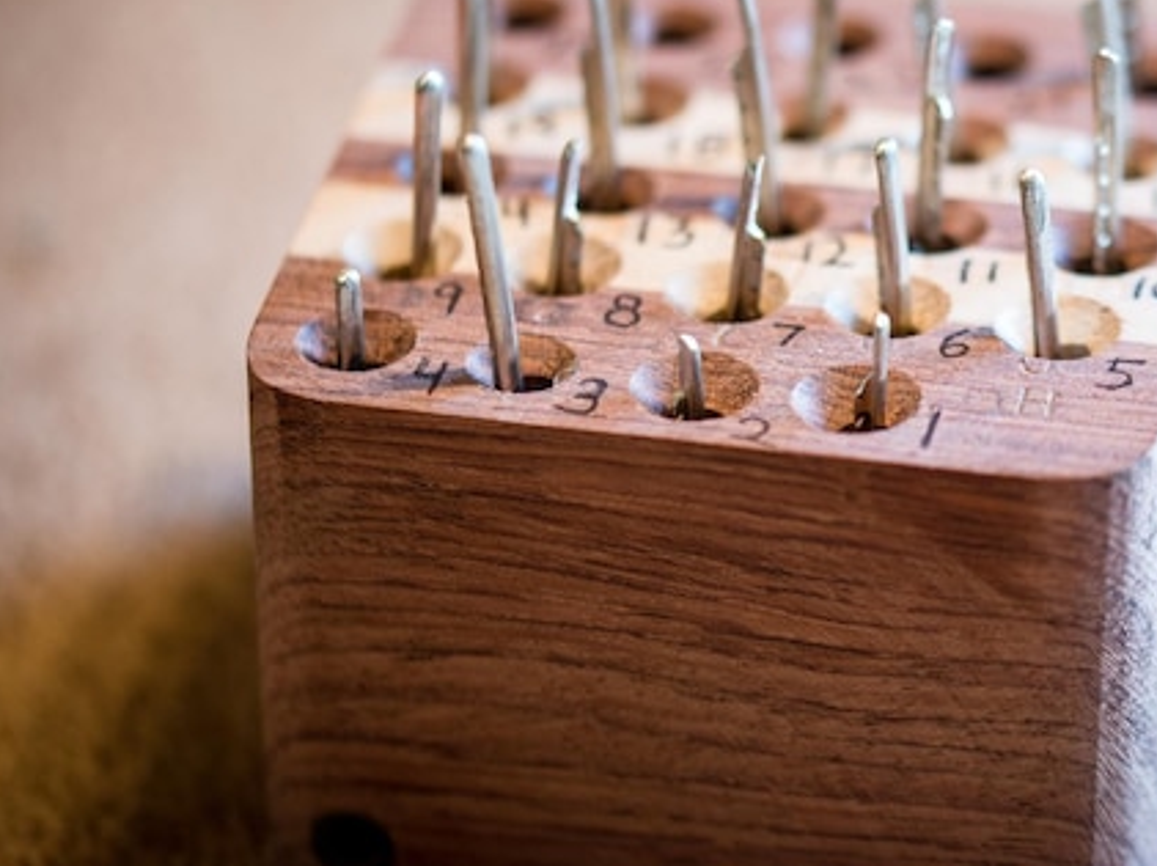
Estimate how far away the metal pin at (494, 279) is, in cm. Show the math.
Edge pixels: (472, 132), (511, 392)
Physical size ≈ 2.1 cm
Apparent size = √((511 − 472)² + (392 − 132)²) = 263 px
Focal length ≈ 4340 px
Depth = focal length × physical size ÷ apparent size = 4340 × 2.1 ÷ 263 = 34.7 cm
